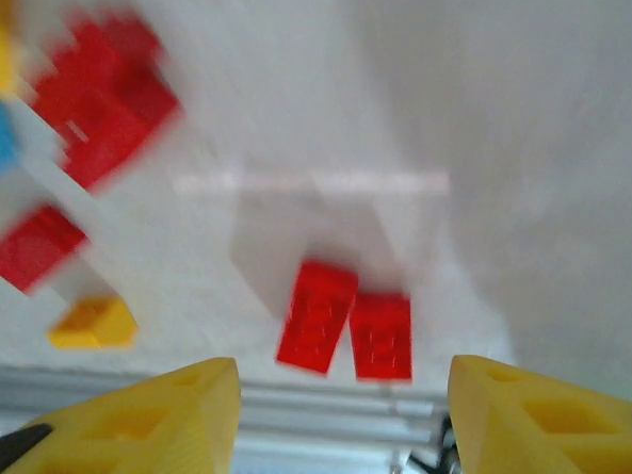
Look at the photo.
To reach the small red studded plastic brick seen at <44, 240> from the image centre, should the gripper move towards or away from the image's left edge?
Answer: towards
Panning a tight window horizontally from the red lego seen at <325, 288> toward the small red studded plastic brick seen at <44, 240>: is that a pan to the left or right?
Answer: left
